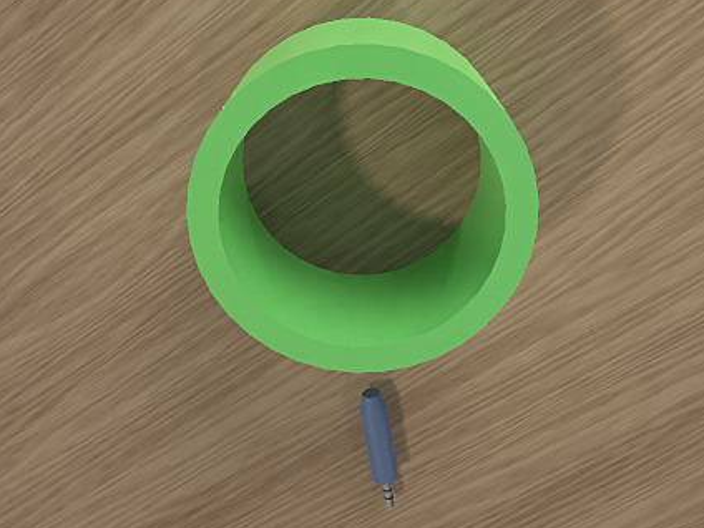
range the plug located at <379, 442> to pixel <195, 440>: 69 millimeters
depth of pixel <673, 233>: 265 millimeters
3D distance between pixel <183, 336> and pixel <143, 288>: 22 millimeters
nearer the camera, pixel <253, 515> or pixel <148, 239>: Pixel <148, 239>
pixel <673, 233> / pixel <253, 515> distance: 186 millimeters
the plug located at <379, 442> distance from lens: 289 millimeters
